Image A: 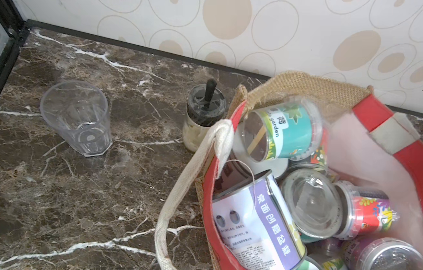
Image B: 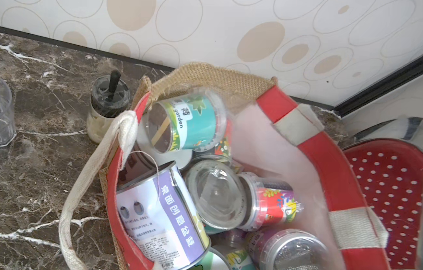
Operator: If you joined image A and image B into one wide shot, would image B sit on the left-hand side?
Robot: no
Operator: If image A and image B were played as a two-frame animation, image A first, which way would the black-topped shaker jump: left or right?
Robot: left
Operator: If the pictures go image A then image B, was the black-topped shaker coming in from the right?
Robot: yes
